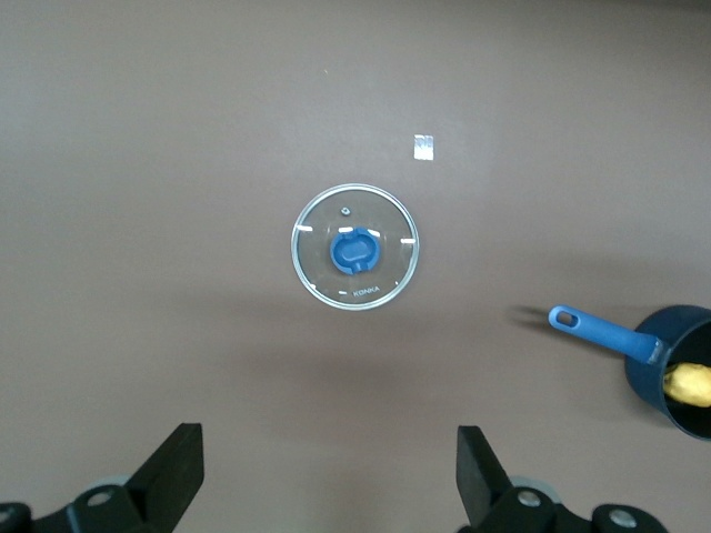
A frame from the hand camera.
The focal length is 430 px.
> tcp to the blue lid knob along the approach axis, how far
About 380mm, forward only.
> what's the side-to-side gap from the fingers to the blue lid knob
Best guess: 7mm right.
